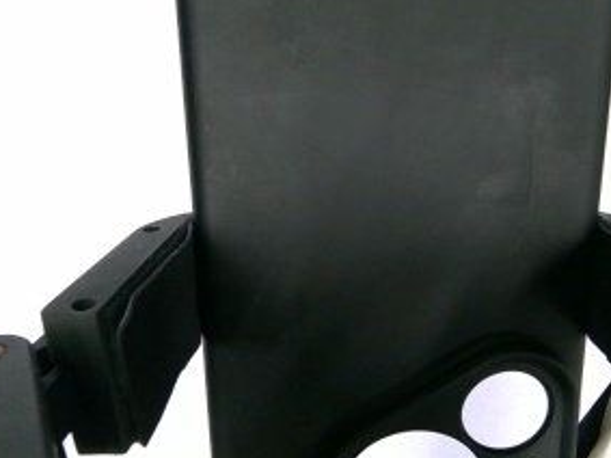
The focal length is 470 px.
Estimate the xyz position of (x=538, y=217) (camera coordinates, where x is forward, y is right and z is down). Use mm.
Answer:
(77, 41, -2)

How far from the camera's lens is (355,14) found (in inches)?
2.89

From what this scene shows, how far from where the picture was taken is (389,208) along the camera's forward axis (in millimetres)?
79

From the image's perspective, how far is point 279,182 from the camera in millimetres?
80

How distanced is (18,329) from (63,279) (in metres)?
0.029

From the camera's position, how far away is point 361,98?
0.076 m

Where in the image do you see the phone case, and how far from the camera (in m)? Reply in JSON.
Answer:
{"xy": [391, 197], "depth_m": 0.079}

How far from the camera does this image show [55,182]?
0.194 meters

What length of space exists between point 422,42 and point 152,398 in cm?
7.0

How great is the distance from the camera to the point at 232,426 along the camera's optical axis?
91 millimetres

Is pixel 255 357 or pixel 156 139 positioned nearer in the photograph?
pixel 255 357

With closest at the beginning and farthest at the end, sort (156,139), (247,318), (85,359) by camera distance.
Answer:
(85,359), (247,318), (156,139)

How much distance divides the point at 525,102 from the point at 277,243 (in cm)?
4.8

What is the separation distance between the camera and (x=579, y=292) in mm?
80

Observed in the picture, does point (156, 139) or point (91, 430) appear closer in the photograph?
point (91, 430)

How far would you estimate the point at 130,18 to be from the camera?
0.597ft

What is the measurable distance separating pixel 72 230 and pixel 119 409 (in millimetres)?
146

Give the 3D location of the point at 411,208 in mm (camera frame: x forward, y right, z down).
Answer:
(79, 18, -4)
